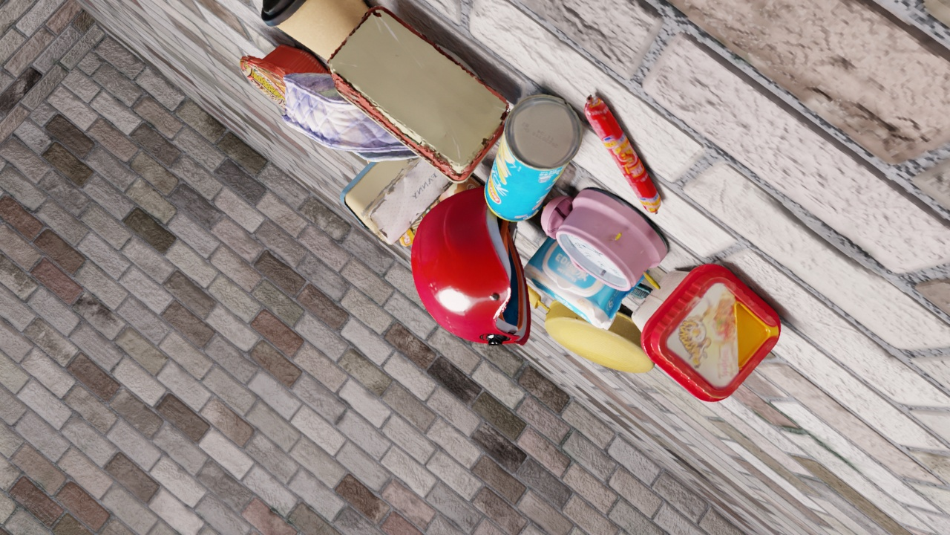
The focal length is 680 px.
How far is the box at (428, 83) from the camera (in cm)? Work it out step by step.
Edge pixels: (347, 37), (490, 149)
Physical size across the line of sight ≈ 17.4 cm
Size in pixels = √((490 - 347)² + (149 - 37)²) = 182 px
Distance = focal length × physical size / size in pixels = 680 × 17.4 / 182 = 65.0 cm
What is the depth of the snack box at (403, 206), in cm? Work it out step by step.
Edge pixels: (435, 168), (374, 233)
Physical size across the line of sight ≈ 14.1 cm
Size in pixels = √((435 - 374)² + (233 - 168)²) = 89 px
Distance = focal length × physical size / size in pixels = 680 × 14.1 / 89 = 107.7 cm
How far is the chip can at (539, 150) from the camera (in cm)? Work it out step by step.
Edge pixels: (564, 101), (491, 210)
Physical size across the line of sight ≈ 13.4 cm
Size in pixels = √((564 - 491)² + (210 - 101)²) = 131 px
Distance = focal length × physical size / size in pixels = 680 × 13.4 / 131 = 69.6 cm
